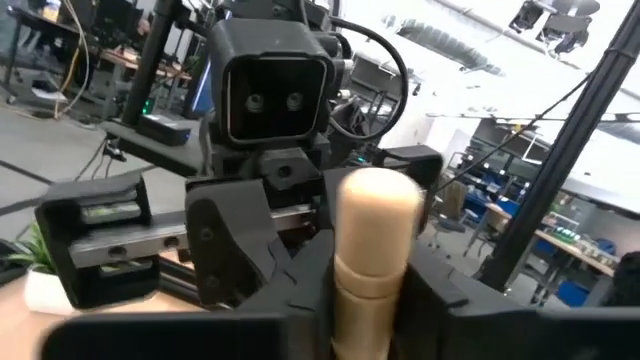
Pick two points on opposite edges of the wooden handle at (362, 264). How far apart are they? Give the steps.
Actual span ≈ 1.7 cm
Edges: (334, 262), (406, 267)
Span in pixels = √((406 - 334)² + (267 - 262)²) = 72 px
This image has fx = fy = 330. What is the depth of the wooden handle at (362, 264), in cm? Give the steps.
Distance = focal length × actual span / span in pixels = 330 × 1.7 / 72 = 7.8 cm
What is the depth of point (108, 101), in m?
4.283
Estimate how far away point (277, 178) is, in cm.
15.4
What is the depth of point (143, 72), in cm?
89.4
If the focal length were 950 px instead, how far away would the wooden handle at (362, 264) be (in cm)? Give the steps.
Distance = focal length × actual span / span in pixels = 950 × 1.7 / 72 = 22.4 cm
